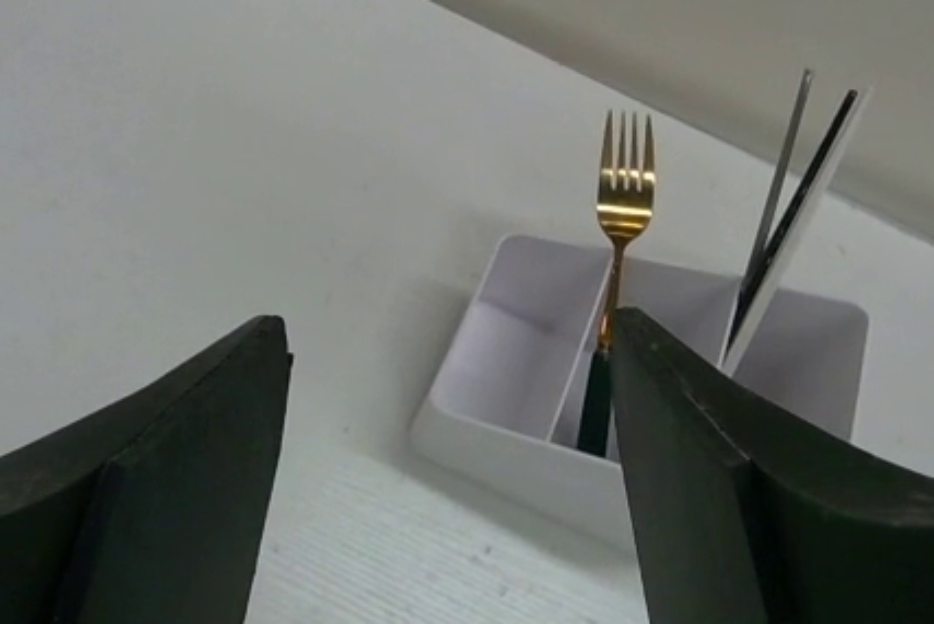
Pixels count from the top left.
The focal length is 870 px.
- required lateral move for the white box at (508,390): right
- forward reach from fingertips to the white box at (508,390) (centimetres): 13.2
